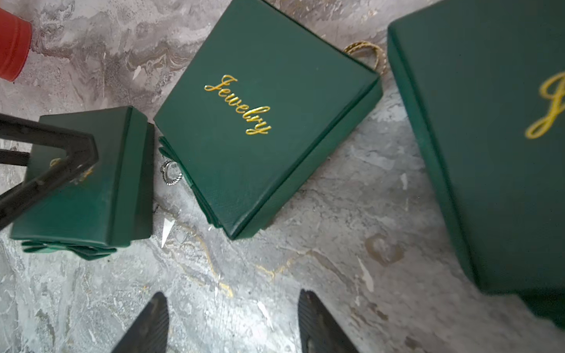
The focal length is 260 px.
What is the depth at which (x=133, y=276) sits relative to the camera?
0.597 feet

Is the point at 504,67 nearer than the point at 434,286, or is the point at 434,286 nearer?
the point at 504,67

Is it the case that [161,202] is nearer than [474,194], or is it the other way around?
[474,194]

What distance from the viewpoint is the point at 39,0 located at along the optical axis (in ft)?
1.023

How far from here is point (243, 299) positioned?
14.9cm

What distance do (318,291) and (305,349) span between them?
41mm

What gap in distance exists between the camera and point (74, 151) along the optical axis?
11.2cm

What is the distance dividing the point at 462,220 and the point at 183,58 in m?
0.188

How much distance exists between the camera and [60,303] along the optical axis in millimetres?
214

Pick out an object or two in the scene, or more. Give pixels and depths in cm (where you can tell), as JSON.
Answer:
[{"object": "silver ring", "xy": [170, 171]}, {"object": "gold ring", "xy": [367, 51]}, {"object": "small white scrap", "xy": [166, 230], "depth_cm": 17.5}]

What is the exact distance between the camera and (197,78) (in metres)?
0.133

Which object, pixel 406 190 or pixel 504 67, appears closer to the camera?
pixel 504 67

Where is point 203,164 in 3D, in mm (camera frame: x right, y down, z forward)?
(-40, -5, 125)

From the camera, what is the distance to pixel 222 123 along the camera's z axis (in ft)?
0.404

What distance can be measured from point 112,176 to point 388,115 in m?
0.155

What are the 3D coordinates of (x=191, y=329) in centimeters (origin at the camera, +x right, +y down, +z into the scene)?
(-5.7, 8.8, 16.0)

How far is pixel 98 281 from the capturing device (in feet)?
0.646

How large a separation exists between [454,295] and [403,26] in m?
0.097
